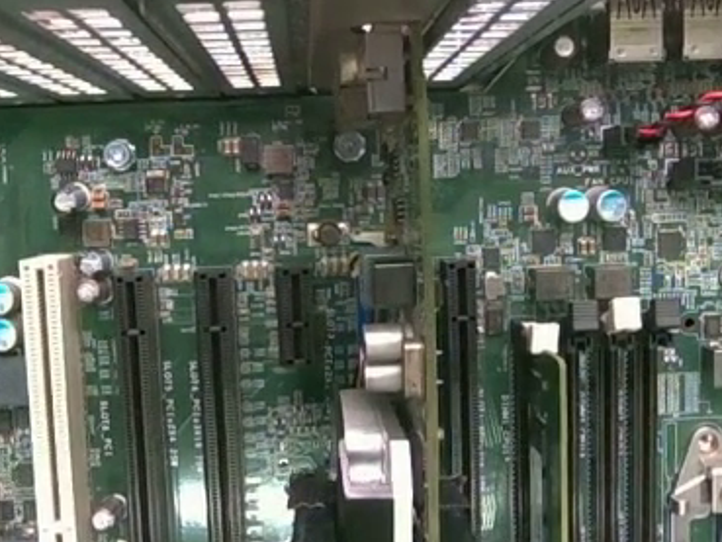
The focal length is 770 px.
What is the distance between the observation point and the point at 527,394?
0.645ft

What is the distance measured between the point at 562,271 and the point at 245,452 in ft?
0.311

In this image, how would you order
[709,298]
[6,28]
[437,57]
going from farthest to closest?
[709,298] → [437,57] → [6,28]

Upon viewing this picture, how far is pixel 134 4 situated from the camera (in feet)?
0.327

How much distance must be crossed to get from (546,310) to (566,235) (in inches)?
0.79

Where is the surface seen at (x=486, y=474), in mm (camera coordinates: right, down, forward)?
(33, 54, 206)

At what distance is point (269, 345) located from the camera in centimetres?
20.0

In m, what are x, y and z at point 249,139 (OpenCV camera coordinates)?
(-0.028, -0.033, 0.195)

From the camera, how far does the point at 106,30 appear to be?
4.45 inches

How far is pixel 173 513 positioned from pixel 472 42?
0.462ft

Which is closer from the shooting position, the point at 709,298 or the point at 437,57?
the point at 437,57

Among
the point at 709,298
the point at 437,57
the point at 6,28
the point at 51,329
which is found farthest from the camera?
the point at 709,298

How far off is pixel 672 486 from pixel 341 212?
0.377 ft

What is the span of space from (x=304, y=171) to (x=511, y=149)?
0.054 m

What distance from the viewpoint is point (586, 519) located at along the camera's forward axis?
208 mm

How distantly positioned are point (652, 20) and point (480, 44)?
6.5cm

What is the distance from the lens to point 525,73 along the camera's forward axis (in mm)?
197

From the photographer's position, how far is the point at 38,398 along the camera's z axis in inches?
7.28

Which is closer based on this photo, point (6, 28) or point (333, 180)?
point (6, 28)

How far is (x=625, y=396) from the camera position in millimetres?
204

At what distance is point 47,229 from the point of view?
19.3cm

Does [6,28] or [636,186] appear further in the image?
[636,186]

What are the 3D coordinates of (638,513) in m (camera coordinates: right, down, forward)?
(0.074, 0.064, 0.209)
